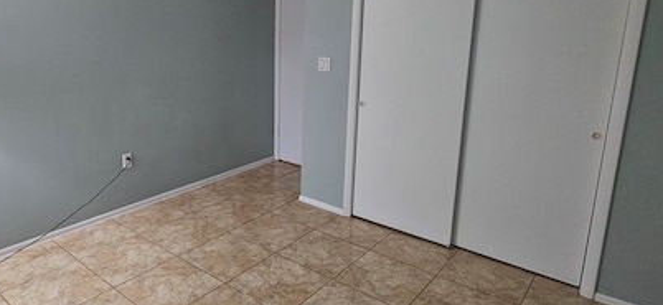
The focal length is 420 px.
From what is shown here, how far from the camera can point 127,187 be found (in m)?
3.01

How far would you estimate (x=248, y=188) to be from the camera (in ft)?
12.0

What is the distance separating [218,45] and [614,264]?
9.90 feet

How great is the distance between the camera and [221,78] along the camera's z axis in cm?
358

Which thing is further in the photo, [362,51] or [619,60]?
[362,51]

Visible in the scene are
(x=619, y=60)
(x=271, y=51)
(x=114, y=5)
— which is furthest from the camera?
(x=271, y=51)

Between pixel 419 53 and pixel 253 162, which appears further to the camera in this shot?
pixel 253 162

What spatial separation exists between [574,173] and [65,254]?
116 inches

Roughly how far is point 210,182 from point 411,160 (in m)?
1.82

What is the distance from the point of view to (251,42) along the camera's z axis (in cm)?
380

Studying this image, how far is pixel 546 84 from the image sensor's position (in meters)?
2.38

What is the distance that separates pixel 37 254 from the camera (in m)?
2.39

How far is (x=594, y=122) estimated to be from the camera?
2.31 meters

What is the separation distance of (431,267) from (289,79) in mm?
2283

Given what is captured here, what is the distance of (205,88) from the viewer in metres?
3.45

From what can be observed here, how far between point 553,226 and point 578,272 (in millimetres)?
262

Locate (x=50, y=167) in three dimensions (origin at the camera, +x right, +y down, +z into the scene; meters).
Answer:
(-1.84, 0.10, 2.49)

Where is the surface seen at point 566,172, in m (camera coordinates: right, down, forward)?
(1.22, 0.09, 2.44)

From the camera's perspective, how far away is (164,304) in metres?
2.09

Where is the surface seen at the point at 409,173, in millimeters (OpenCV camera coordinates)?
(498, 132, 2928)

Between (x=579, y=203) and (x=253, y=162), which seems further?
(x=253, y=162)

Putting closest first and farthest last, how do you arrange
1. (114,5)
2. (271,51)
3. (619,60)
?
(619,60) → (114,5) → (271,51)

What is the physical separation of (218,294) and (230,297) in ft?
0.23
